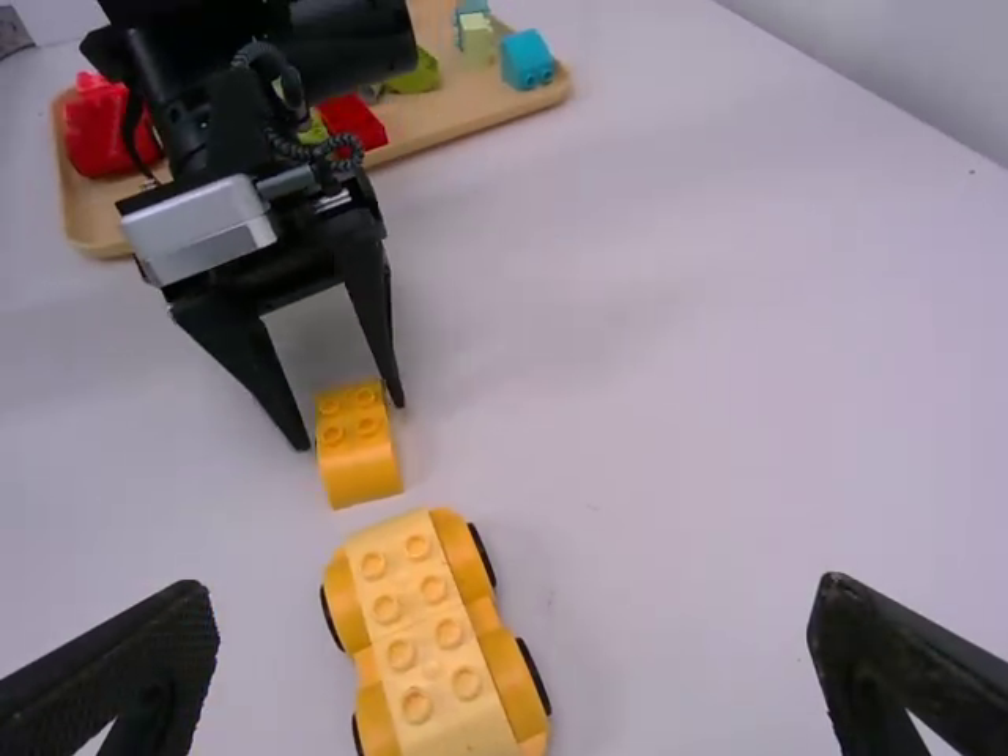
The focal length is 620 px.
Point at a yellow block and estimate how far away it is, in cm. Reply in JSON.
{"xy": [358, 465], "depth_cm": 26.3}
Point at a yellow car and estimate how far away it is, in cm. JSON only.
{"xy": [449, 684], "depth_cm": 18.6}
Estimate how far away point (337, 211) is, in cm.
25.2
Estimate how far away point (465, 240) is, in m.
0.380
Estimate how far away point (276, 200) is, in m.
0.223
